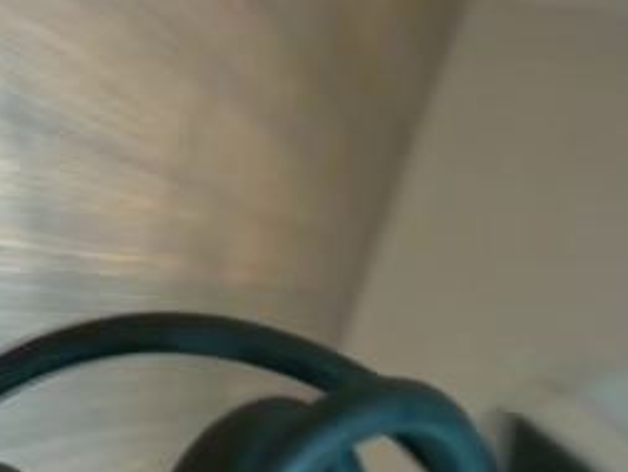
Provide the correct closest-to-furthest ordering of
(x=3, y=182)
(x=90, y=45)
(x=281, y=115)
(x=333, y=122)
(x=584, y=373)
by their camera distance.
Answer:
(x=3, y=182)
(x=90, y=45)
(x=281, y=115)
(x=333, y=122)
(x=584, y=373)

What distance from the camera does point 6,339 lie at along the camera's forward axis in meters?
0.303

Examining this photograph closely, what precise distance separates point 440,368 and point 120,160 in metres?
0.658

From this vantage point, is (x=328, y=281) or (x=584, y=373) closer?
(x=328, y=281)

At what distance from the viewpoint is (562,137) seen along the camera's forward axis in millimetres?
926

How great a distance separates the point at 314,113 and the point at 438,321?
1.409ft

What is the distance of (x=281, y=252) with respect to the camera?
1.997 feet

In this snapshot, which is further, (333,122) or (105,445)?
(333,122)

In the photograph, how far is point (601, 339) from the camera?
0.900 metres

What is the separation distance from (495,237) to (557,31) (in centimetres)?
22.8

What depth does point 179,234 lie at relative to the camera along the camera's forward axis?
1.406ft

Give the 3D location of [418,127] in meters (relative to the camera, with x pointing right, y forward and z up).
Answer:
(0.111, 0.942, 0.118)

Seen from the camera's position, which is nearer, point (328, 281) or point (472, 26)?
point (328, 281)

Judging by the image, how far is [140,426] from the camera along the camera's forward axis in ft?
1.505

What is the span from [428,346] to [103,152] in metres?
0.667

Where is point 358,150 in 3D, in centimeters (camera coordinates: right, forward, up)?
(3.5, 72.4, 7.3)

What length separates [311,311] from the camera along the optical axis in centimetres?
76.6

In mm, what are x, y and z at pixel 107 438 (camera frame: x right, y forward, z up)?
(-112, 423, -110)

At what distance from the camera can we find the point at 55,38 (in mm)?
279

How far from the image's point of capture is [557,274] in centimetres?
91.6

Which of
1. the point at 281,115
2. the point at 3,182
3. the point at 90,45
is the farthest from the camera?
the point at 281,115

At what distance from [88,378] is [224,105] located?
0.527 ft

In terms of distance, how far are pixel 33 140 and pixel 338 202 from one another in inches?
17.82
